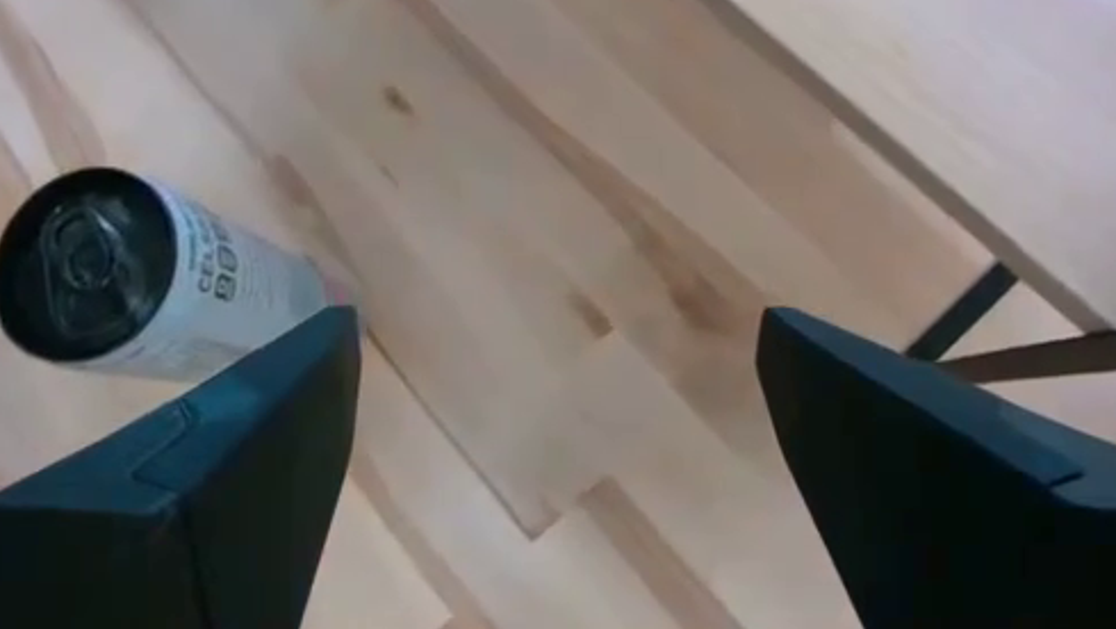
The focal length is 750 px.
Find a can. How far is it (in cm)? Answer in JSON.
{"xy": [140, 290], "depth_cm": 19.6}
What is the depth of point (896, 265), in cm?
32.2
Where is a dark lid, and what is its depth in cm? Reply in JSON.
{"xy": [85, 260], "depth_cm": 20.0}
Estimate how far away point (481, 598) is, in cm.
30.8
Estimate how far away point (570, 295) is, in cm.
33.7
